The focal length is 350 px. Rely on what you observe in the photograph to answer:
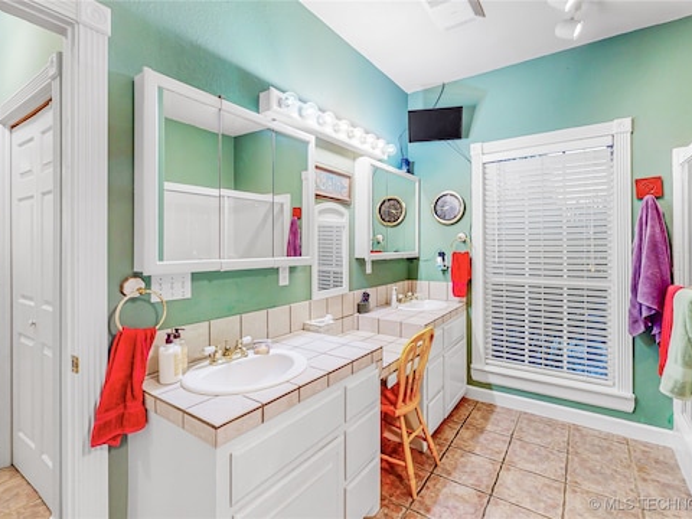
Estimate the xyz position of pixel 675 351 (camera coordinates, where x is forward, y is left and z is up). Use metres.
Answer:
(1.76, -1.67, -0.46)

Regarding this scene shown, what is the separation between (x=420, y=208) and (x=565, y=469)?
86.2 inches

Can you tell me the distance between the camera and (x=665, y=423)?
2347 millimetres

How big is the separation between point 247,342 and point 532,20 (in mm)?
2695

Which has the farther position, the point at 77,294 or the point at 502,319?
the point at 502,319

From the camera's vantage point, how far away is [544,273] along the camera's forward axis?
2.72m

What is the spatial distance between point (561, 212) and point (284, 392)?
2.49 m

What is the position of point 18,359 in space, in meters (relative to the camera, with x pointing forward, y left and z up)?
(1.96, 1.83, -0.56)

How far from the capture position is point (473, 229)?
2.98 metres

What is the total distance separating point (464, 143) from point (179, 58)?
7.63 ft

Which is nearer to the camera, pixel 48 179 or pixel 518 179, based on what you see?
pixel 48 179

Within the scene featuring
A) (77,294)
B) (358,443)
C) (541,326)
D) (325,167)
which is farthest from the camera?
(541,326)

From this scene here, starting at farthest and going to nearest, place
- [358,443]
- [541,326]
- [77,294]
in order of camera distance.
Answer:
[541,326] → [358,443] → [77,294]

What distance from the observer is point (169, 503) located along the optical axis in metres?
1.18

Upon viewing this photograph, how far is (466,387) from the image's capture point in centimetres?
305

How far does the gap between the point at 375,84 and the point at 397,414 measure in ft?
8.16

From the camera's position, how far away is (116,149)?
4.41ft

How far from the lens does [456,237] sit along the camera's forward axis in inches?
121

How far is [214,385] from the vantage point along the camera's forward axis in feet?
4.53

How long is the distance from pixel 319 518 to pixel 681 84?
10.7 ft

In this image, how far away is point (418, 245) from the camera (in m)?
3.26

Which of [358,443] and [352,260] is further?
[352,260]

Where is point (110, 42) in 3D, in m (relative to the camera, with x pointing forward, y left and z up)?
(1.33, 0.89, 0.82)
